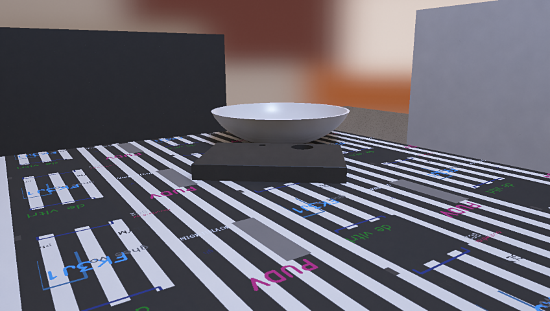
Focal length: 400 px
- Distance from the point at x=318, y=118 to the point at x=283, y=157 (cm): 9.9
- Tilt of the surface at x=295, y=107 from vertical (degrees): 30
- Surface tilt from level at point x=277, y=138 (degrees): 35
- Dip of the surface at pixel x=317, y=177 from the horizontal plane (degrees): 90
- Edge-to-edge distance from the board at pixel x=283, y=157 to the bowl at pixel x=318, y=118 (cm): 2.0
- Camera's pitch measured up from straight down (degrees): 77
